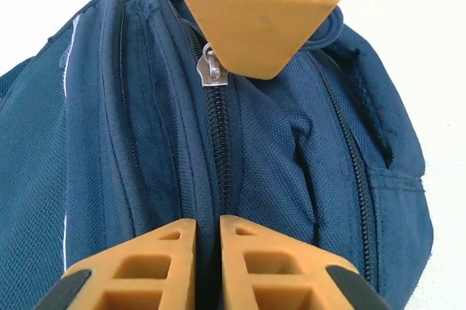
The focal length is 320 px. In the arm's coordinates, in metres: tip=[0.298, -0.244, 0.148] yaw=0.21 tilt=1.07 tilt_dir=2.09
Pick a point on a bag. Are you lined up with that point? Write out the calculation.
Bag: pixel (110, 143)
Where the gripper would land if lowered vertically: (206, 230)
Error right in the picture ≈ -0.034 m
Error up in the picture ≈ 0.032 m
Picture right, in the arm's axes = (cos(yaw), sin(yaw)) = (cos(0.21), sin(0.21)) = (0.978, 0.208)
Picture up, in the arm's axes = (-sin(yaw), cos(yaw)) = (-0.208, 0.978)
Move = error right × picture right + error up × picture up = -0.034 × (0.978, 0.208) + 0.032 × (-0.208, 0.978) = (-0.040, 0.024) m
Target = tip + move = (0.298, -0.244) + (-0.040, 0.024) = (0.258, -0.220) m
Distance to move = √((-0.040)² + 0.024²) = 0.047 m
Lined up (within 0.02 m)? 0.047 ≥ 0.02, so no
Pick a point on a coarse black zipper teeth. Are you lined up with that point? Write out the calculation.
Coarse black zipper teeth: pixel (358, 170)
Where the gripper would land if lowered vertically: (206, 230)
Error right in the picture ≈ 0.044 m
Error up in the picture ≈ 0.021 m
Picture right, in the arm's axes = (cos(yaw), sin(yaw)) = (cos(0.21), sin(0.21)) = (0.978, 0.208)
Picture up, in the arm's axes = (-sin(yaw), cos(yaw)) = (-0.208, 0.978)
Move = error right × picture right + error up × picture up = 0.044 × (0.978, 0.208) + 0.021 × (-0.208, 0.978) = (0.039, 0.030) m
Target = tip + move = (0.298, -0.244) + (0.039, 0.030) = (0.337, -0.214) m
Distance to move = √(0.039² + 0.030²) = 0.049 m
Lined up (within 0.02 m)? 0.049 ≥ 0.02, so no
